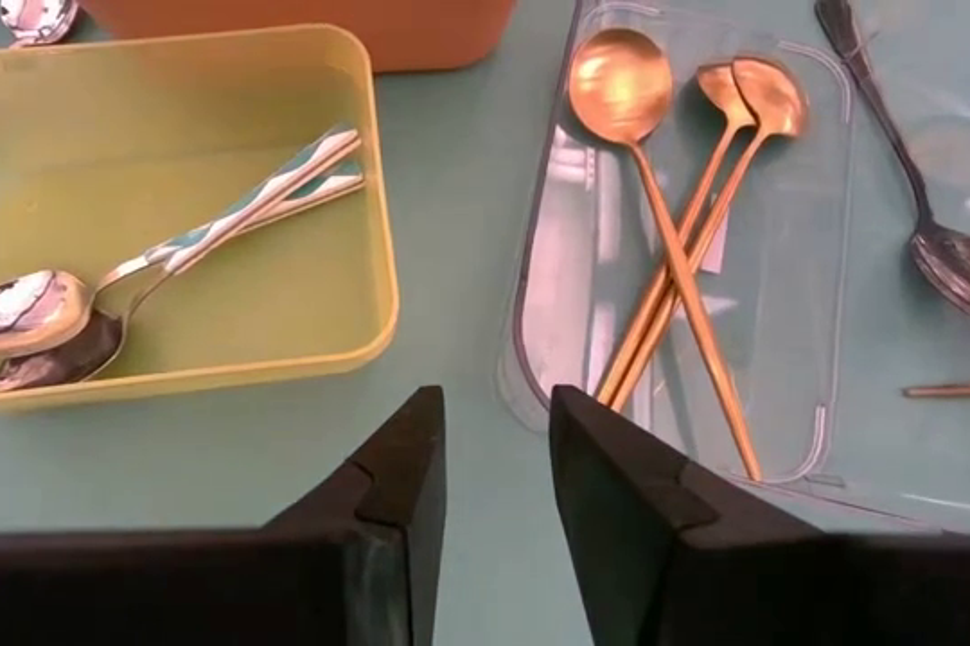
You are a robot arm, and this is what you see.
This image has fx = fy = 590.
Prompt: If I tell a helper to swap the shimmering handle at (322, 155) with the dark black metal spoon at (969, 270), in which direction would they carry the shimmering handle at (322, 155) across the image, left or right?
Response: Right

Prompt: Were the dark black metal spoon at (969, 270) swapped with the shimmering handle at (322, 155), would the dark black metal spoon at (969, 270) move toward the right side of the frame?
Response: No

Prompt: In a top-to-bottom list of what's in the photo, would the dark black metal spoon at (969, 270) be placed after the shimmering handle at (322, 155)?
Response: Yes

